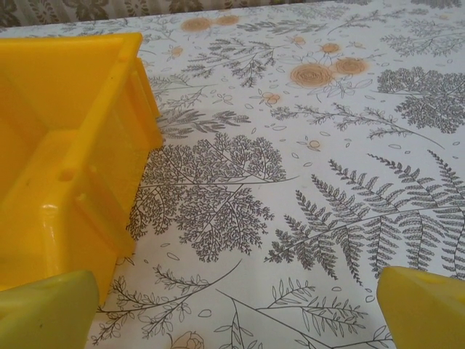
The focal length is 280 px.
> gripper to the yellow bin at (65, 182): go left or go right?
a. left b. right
a. left
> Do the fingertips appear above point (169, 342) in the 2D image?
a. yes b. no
a. yes
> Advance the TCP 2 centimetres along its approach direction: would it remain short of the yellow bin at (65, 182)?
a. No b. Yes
b. Yes
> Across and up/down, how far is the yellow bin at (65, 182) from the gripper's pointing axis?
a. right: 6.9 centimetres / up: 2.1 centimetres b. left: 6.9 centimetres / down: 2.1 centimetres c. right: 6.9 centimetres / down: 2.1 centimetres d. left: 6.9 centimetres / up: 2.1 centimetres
d. left: 6.9 centimetres / up: 2.1 centimetres
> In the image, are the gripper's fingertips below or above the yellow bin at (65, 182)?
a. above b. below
b. below
